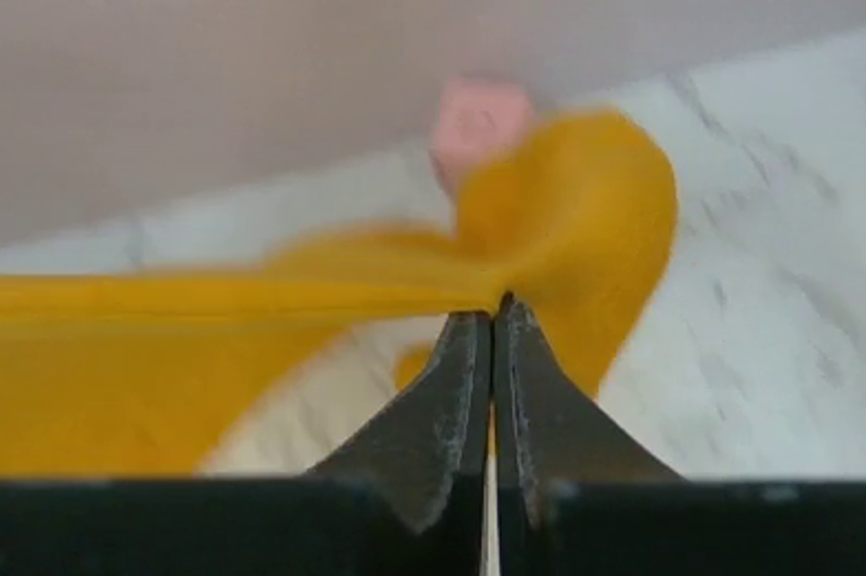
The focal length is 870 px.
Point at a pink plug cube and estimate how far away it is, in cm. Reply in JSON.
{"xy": [482, 115], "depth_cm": 57.9}
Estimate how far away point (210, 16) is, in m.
0.506
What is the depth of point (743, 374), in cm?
52.7
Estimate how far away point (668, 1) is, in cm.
57.5
